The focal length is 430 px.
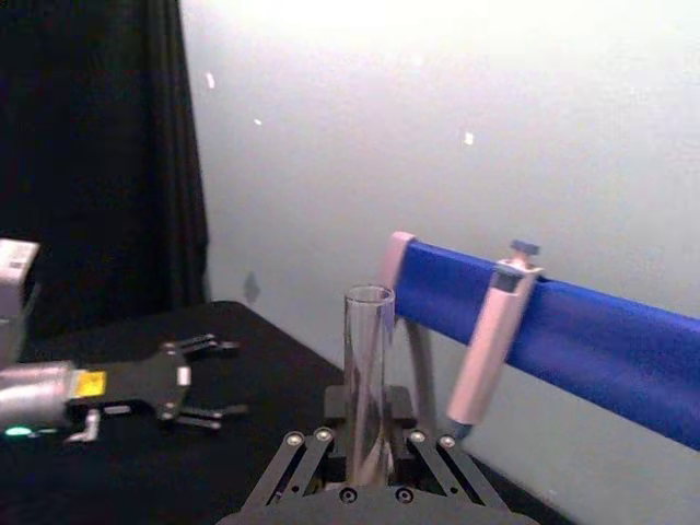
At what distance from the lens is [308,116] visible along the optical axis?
642 millimetres

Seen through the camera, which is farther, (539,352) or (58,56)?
(58,56)

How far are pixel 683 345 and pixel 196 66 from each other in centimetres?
94.0

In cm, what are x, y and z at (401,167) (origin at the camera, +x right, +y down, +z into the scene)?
(6.6, -11.6, 52.4)

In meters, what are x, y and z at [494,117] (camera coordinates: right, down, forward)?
(0.144, -0.143, 0.420)

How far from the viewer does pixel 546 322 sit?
296 mm

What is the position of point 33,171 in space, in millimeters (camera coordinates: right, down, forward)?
(-587, -172, 797)

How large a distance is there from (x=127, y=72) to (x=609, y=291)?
3.051ft

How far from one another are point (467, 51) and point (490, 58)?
2.8 cm

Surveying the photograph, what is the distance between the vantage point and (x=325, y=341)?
0.71 meters

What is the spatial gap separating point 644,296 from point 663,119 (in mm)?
138

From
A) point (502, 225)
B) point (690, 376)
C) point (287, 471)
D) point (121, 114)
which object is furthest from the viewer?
point (121, 114)

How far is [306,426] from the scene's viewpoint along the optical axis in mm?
547

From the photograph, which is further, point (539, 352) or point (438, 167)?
point (438, 167)

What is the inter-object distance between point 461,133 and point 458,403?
280 millimetres

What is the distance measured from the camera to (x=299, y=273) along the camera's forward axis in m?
0.74

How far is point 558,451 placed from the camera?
1.409ft

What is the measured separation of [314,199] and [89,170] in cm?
51.0

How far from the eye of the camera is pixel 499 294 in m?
0.29

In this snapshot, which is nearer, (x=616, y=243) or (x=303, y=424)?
(x=616, y=243)

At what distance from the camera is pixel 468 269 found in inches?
13.67

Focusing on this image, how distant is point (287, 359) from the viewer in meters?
0.70

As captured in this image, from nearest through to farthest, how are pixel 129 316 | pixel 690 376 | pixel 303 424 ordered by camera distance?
1. pixel 690 376
2. pixel 303 424
3. pixel 129 316
